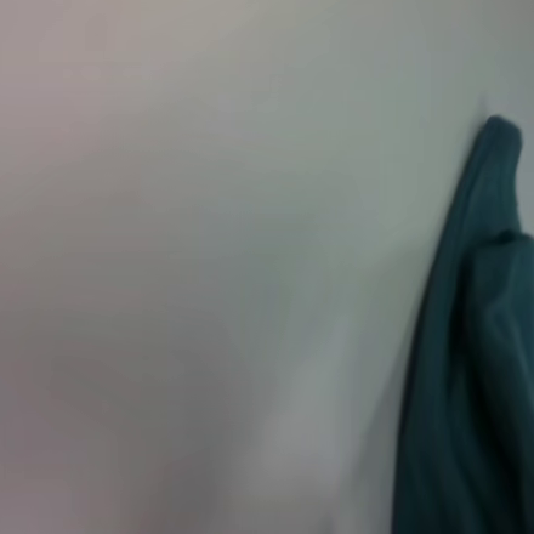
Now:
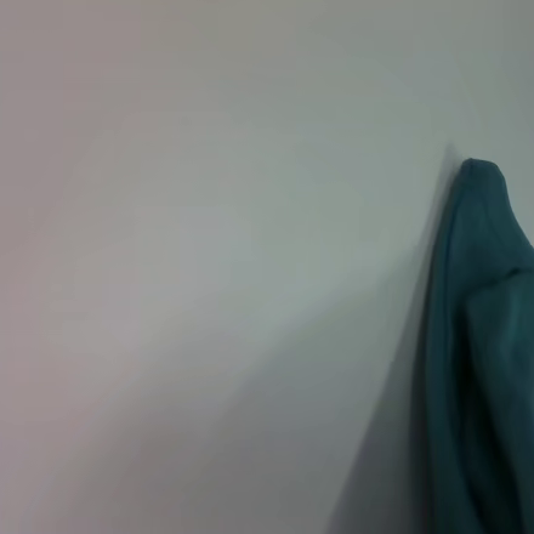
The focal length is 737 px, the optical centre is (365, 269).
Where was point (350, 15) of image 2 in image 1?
out of view
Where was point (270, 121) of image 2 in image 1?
out of view
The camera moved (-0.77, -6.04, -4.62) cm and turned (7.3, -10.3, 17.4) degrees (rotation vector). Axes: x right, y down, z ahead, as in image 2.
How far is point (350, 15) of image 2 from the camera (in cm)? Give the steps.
Same point in image 1: out of view, so can't triangulate
Depth ≈ 29.3 cm
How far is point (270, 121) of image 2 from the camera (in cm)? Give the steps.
Same point in image 1: out of view, so can't triangulate
Depth ≈ 22.4 cm
